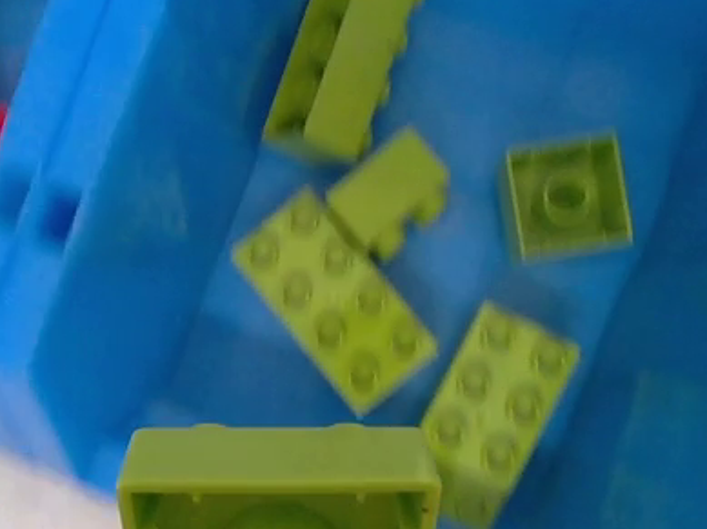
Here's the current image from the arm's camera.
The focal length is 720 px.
Estimate the physical length of the lime green brick at pixel (342, 311) from the picture. Report lengths in m.
Answer: 0.064 m
How far does the camera sit from the blue bin at pixel (686, 24) in m?
Answer: 0.224 m
Edge to edge, how wide is the lime green brick at pixel (342, 311) in m?
Answer: 0.032 m
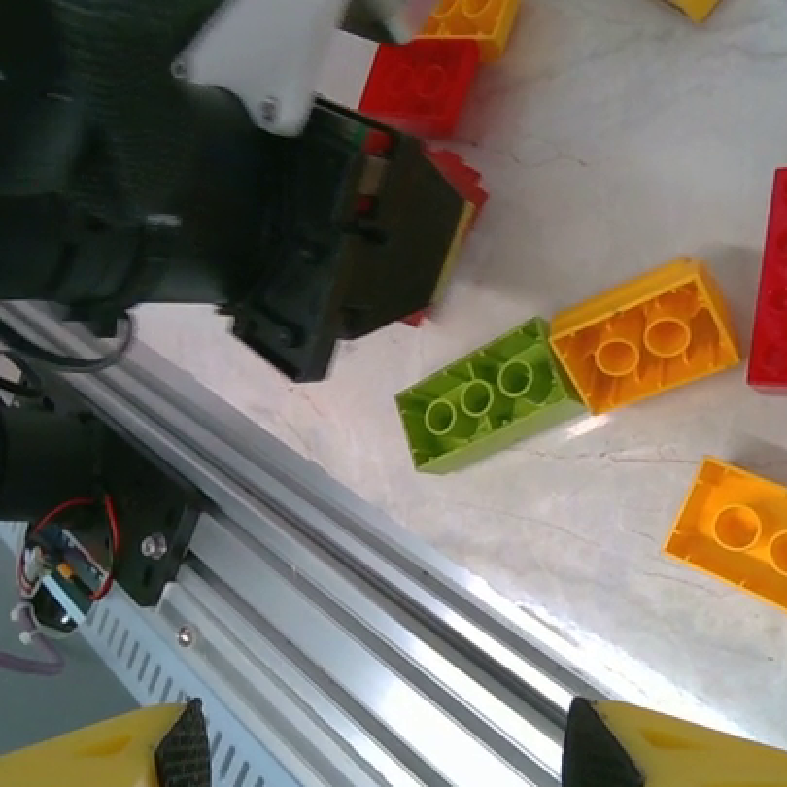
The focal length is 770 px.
How far does the camera sit from the green lego at pixel (504, 393) in m?
Answer: 0.262 m
Edge to edge, how wide is the green lego at pixel (504, 393) in m?
Answer: 0.035 m
